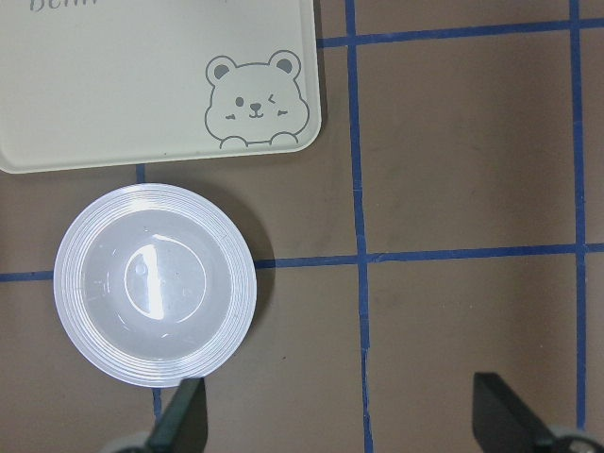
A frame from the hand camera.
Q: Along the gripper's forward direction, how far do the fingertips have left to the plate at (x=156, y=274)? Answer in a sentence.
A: The gripper's remaining advance to be level with the plate at (x=156, y=274) is 0.340 m.
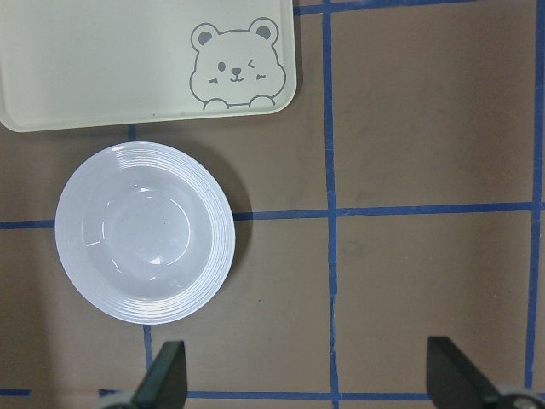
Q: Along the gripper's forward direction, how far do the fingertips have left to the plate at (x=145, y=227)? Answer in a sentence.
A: The gripper's remaining advance to be level with the plate at (x=145, y=227) is 0.346 m.
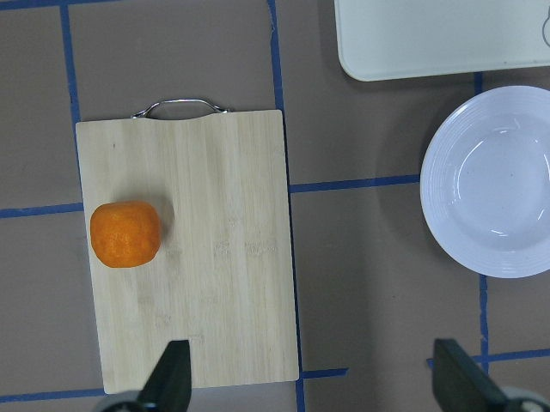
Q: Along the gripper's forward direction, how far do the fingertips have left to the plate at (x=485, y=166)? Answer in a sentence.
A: The gripper's remaining advance to be level with the plate at (x=485, y=166) is 0.338 m.
